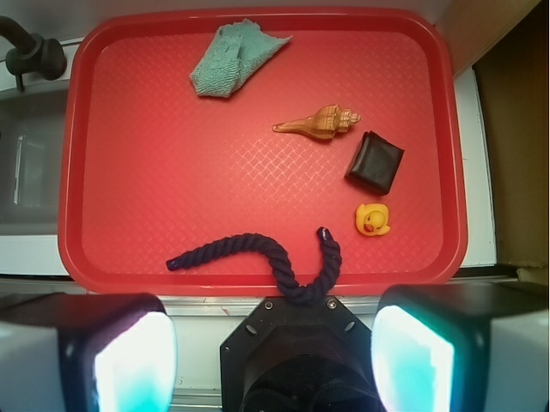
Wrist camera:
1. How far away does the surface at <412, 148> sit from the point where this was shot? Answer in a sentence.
The surface at <412, 148> sits about 29.5 centimeters away.
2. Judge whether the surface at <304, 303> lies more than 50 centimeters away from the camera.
nope
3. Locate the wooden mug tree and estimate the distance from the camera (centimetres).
There isn't a wooden mug tree in this view.
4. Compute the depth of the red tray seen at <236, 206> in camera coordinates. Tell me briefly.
Roughly 29.3 centimeters from the viewpoint.
